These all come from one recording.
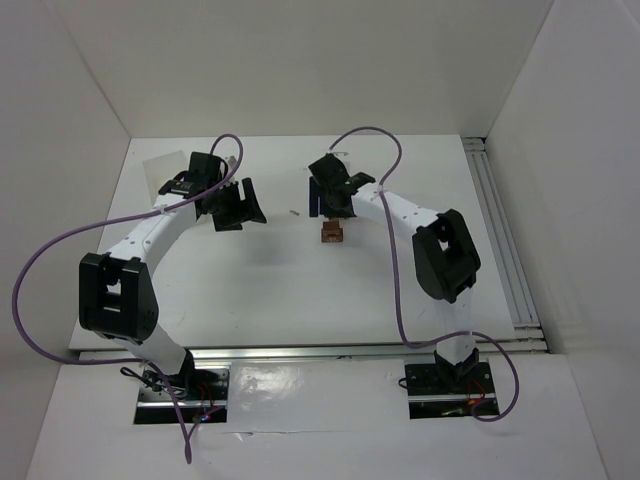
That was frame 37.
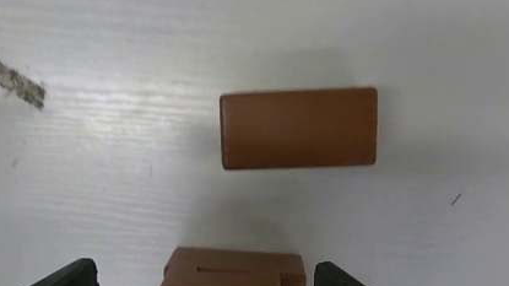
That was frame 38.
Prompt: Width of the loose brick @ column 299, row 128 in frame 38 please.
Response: 2.9 centimeters

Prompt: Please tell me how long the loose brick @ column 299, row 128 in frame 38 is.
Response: 5.9 centimeters

